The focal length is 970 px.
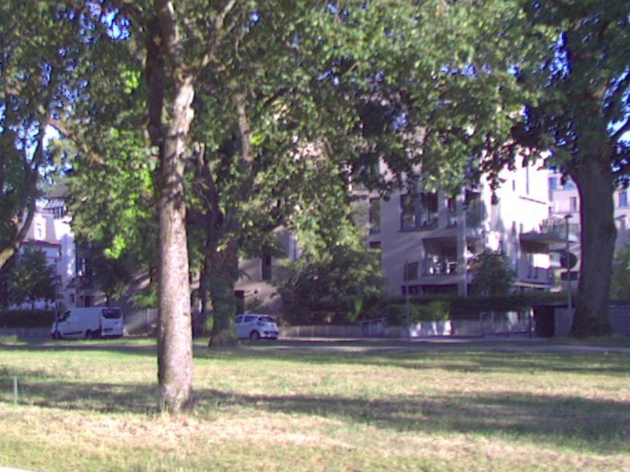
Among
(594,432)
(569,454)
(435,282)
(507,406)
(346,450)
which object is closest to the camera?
(569,454)

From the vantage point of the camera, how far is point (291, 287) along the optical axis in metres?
55.3

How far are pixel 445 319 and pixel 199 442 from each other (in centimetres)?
4907

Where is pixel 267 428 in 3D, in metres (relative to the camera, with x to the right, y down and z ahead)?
(-0.47, 1.83, 9.36)

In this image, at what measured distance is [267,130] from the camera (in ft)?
38.7

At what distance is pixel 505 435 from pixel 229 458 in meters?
2.54

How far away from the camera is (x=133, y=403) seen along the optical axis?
12.7 m

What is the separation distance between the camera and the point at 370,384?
1590cm

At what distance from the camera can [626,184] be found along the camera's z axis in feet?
122

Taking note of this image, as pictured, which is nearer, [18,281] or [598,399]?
[598,399]

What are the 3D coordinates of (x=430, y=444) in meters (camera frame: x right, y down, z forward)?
(0.96, 1.73, 8.36)

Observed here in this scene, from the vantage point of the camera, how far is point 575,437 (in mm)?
8952

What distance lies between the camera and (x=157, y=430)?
9.47m

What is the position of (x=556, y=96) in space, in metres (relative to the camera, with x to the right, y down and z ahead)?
(2.09, -1.18, 8.99)

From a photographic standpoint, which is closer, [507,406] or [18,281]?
[507,406]

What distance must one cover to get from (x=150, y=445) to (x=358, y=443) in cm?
200

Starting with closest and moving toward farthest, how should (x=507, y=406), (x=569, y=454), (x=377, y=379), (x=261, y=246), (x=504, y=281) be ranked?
(x=569, y=454)
(x=507, y=406)
(x=261, y=246)
(x=377, y=379)
(x=504, y=281)

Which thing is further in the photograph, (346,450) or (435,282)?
(435,282)

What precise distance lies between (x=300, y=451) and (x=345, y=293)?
46.0 metres

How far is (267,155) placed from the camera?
1169cm

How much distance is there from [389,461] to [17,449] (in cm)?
382

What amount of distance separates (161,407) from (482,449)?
528cm

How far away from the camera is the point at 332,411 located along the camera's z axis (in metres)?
11.4
